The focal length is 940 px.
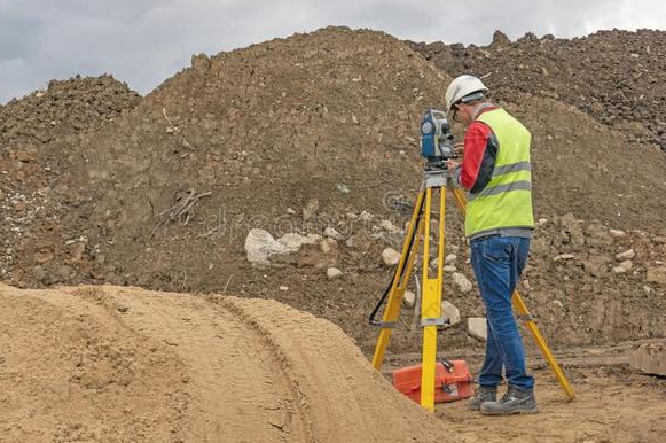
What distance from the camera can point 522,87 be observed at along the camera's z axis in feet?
50.8

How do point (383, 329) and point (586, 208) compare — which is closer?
point (383, 329)

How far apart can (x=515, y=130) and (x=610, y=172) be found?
26.1ft

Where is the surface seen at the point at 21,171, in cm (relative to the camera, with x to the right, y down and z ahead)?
(-449, -72, 1350)

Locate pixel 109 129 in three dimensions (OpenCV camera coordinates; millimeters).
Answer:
(-3315, -1369, 13887)

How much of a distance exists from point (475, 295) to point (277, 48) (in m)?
5.90

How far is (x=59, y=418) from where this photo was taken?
371 cm

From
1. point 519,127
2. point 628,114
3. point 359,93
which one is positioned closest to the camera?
point 519,127

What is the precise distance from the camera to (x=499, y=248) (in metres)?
5.68

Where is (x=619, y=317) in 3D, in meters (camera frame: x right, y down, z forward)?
(3.08, 1.03, 10.05)

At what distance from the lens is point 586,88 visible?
658 inches

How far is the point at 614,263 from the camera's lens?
427 inches

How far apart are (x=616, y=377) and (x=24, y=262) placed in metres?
7.38

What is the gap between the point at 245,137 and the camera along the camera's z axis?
1250 centimetres

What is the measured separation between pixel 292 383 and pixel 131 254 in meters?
7.45

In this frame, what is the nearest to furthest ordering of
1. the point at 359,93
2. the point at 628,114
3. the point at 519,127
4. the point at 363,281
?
1. the point at 519,127
2. the point at 363,281
3. the point at 359,93
4. the point at 628,114

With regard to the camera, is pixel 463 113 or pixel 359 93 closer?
pixel 463 113

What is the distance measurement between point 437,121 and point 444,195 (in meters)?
0.47

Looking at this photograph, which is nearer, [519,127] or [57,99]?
[519,127]

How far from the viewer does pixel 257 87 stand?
13.3 metres

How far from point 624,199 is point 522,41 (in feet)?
22.3

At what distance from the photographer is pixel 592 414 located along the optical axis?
19.3 feet

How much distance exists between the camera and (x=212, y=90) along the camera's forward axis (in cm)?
1348
